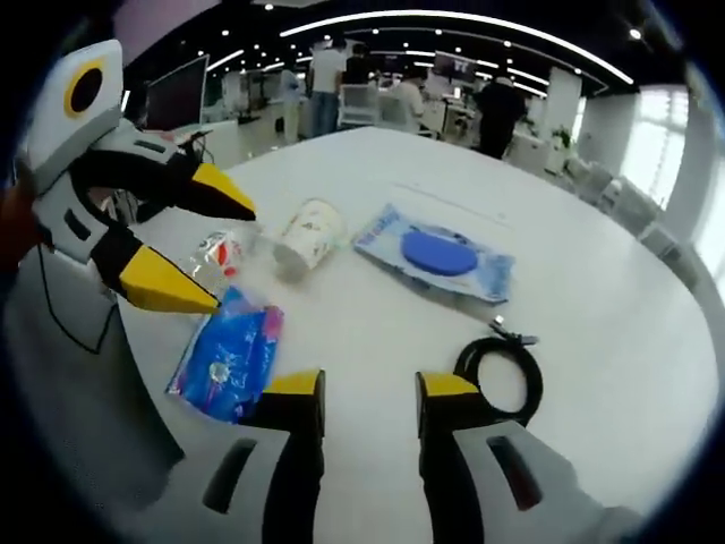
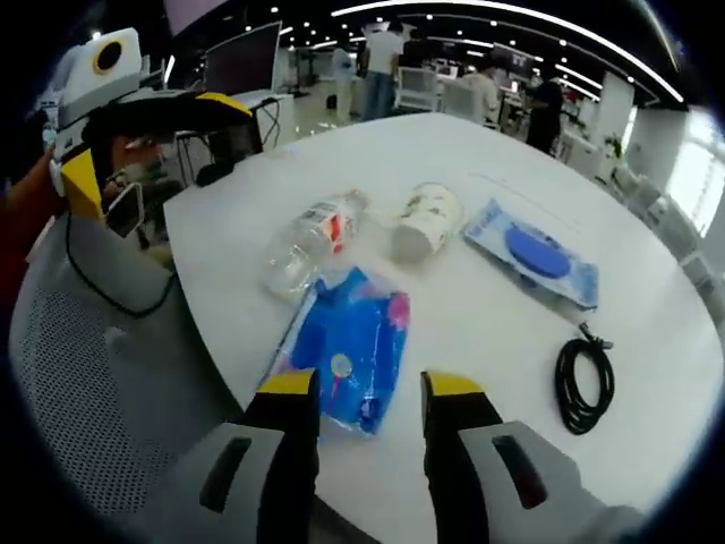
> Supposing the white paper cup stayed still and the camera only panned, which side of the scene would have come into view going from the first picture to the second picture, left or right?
left
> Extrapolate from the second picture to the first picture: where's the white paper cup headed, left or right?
left
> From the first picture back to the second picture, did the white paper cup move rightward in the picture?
yes
